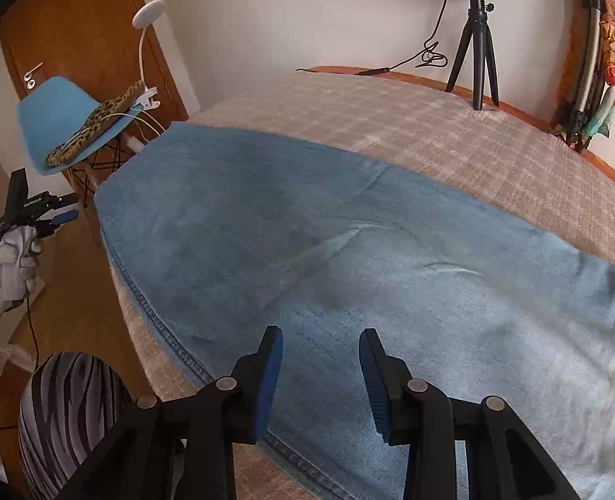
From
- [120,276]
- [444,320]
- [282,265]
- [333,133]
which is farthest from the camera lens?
[333,133]

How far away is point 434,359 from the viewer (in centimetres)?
12.5

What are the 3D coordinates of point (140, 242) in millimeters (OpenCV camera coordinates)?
(-174, -10, 242)

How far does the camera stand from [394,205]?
0.198 m

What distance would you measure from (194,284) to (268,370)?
127 millimetres

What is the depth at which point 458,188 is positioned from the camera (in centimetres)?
21.2

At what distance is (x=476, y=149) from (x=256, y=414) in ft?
1.050

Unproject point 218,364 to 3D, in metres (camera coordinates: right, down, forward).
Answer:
(-0.056, 0.070, 0.149)

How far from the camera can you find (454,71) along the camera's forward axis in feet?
1.108

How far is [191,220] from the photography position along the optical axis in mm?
240

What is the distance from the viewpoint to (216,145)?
0.338m

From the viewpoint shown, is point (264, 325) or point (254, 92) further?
point (254, 92)

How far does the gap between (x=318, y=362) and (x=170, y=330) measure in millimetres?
110

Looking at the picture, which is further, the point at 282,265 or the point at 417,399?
the point at 282,265

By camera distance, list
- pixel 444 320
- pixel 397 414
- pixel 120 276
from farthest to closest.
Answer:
1. pixel 120 276
2. pixel 444 320
3. pixel 397 414

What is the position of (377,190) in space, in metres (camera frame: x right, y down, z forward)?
(0.057, -0.050, 0.214)

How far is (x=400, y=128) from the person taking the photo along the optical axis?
0.954ft

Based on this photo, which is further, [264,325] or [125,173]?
[125,173]

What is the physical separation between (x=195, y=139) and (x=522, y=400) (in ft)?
1.590

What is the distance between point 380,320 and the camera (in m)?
0.146

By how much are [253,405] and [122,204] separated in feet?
1.168

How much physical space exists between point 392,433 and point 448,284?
116mm

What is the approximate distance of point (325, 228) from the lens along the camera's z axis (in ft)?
0.645
